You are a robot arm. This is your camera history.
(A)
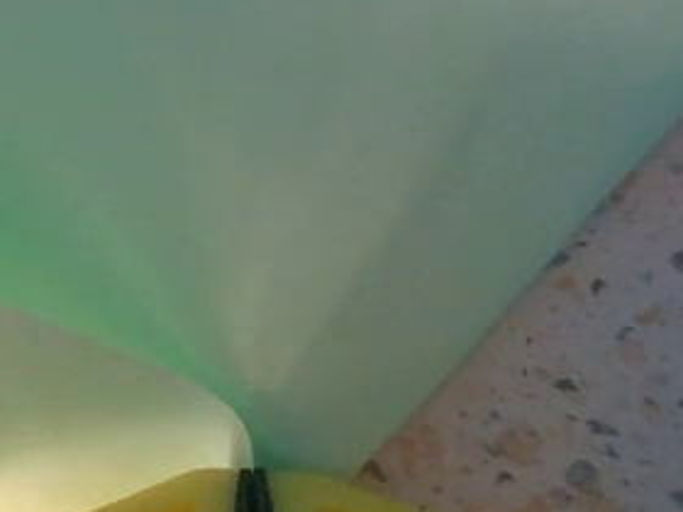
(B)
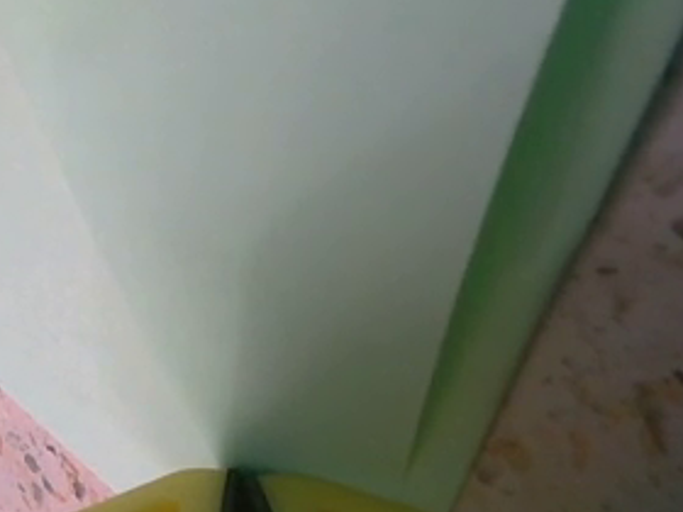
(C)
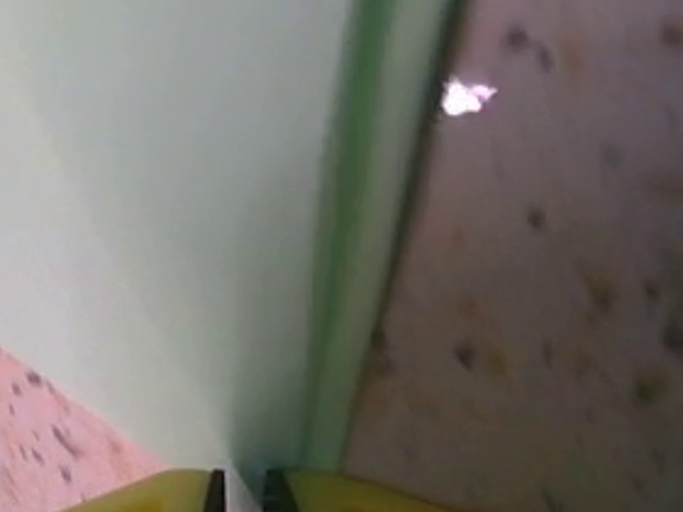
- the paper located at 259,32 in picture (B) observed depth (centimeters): 7.1
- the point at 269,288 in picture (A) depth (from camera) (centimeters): 9.2
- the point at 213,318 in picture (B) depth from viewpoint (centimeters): 8.8
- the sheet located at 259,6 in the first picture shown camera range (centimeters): 8.3
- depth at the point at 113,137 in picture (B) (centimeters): 8.6
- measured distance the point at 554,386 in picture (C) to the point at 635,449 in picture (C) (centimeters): 0.7
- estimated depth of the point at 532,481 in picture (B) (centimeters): 7.5
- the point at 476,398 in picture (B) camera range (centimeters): 7.4
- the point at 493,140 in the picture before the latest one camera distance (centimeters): 6.4
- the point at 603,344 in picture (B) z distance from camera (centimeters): 6.6
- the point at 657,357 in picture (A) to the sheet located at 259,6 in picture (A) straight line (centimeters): 4.5
